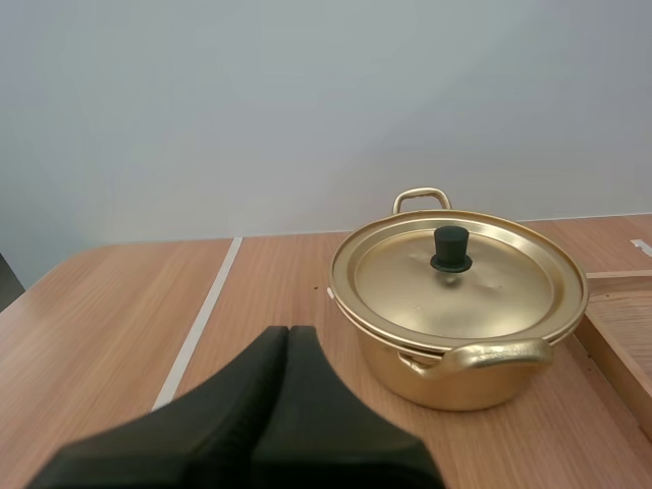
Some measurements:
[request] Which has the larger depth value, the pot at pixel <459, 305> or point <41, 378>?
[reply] point <41, 378>
